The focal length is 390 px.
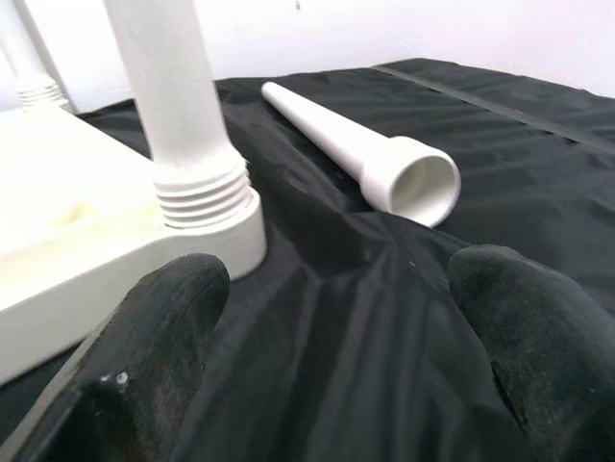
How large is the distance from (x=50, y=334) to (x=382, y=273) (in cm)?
15.1

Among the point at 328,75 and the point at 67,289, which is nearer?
the point at 67,289

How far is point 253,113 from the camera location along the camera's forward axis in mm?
453

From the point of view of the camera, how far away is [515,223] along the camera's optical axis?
0.20 metres

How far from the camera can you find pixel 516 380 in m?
0.07

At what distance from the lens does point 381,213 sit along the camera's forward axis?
0.702 ft

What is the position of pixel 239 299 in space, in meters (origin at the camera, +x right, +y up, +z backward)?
(-0.033, -0.037, -0.188)

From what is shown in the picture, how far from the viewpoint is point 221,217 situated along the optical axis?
7.36 inches

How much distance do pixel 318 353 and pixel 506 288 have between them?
0.09 meters

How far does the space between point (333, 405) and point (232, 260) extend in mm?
92

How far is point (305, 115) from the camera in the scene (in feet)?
1.15

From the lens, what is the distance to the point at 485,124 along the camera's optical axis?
34.8 cm

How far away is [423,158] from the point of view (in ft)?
0.65

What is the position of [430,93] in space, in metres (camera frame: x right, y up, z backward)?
(0.144, 0.151, -0.461)

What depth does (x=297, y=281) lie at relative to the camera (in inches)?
7.64

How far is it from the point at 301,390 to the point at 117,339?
9.1 cm

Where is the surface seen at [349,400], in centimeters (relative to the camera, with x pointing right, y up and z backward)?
(1.3, -5.9, -12.7)

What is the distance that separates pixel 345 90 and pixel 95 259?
419 millimetres

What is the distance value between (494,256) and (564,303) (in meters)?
0.02

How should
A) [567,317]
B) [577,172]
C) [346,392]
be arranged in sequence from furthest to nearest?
[577,172], [346,392], [567,317]

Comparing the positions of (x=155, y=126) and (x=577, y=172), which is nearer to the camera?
(x=155, y=126)

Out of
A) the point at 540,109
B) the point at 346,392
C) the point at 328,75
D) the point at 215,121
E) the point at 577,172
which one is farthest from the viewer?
the point at 328,75

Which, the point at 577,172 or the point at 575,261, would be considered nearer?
the point at 575,261
